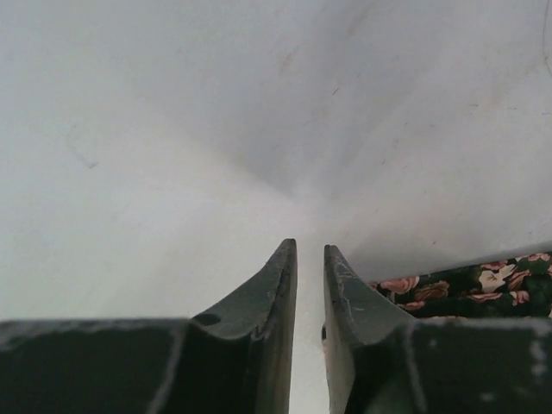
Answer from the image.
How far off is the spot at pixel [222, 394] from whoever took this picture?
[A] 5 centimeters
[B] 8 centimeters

[A] 5 centimeters

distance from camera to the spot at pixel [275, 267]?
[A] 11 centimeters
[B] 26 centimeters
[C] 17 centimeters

[A] 11 centimeters

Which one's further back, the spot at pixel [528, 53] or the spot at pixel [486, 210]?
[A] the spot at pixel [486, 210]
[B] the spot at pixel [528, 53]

[A] the spot at pixel [486, 210]

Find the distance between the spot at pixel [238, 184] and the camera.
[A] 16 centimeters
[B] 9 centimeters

[A] 16 centimeters

